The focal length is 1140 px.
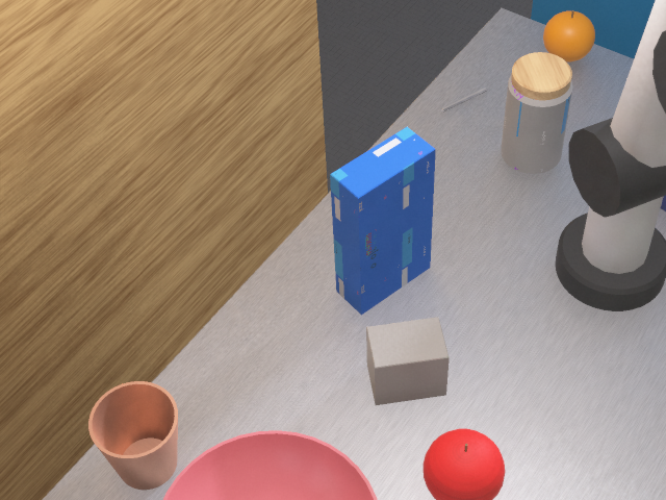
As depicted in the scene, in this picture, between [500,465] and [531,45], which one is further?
[531,45]

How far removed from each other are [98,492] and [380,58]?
1.54 meters

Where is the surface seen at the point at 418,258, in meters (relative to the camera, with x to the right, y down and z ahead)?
(0.087, 0.009, 1.148)

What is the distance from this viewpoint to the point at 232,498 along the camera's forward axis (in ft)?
3.29

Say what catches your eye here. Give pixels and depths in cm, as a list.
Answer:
- cup [137, 431]: 104.6 cm
- box [383, 219]: 105.6 cm
- block [407, 360]: 102.6 cm
- jar [536, 113]: 117.9 cm

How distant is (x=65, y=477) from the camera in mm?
1036

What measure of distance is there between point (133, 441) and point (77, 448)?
0.63m

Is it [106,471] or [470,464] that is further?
[106,471]

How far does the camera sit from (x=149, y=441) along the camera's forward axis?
3.452 feet

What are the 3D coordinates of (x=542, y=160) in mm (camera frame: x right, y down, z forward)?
(228, -97, 1234)

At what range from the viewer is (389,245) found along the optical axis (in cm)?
109.3

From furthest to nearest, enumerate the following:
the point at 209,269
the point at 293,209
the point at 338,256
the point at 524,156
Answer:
1. the point at 293,209
2. the point at 209,269
3. the point at 524,156
4. the point at 338,256

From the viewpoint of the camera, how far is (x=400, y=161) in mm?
1033

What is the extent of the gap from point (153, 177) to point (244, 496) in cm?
61.1

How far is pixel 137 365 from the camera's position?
1686 millimetres

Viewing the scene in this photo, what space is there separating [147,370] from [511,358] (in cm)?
76.9

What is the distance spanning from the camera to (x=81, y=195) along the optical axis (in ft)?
4.56

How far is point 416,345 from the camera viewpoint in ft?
3.40
